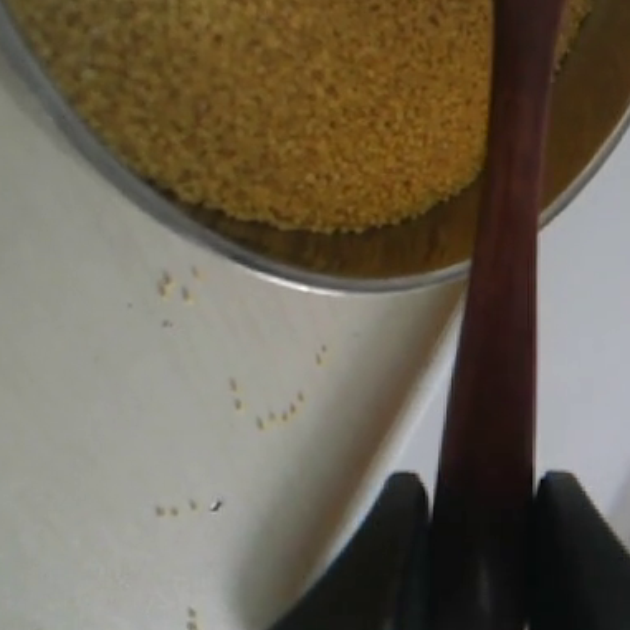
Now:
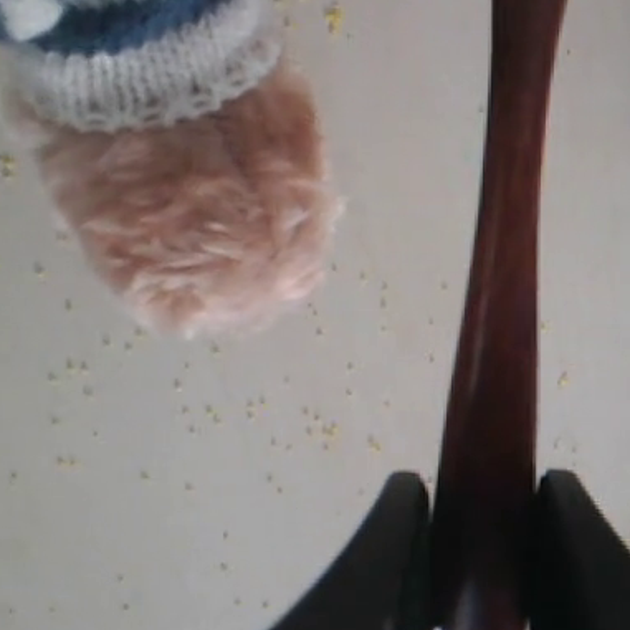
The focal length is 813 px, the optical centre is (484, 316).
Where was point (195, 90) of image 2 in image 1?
out of view
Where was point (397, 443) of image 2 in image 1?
out of view
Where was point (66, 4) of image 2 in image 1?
out of view
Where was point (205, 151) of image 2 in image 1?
out of view
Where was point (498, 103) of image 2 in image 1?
moved
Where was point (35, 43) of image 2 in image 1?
out of view
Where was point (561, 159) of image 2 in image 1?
out of view
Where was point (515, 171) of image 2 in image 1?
moved
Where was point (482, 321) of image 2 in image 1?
moved
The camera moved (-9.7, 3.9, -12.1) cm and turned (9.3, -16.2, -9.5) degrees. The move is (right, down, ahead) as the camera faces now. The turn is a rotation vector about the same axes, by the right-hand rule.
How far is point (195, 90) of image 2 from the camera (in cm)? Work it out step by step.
Same point in image 1: out of view, so can't triangulate
Depth ≈ 13.5 cm
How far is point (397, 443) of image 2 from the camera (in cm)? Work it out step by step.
Same point in image 1: out of view, so can't triangulate
Depth ≈ 28.3 cm
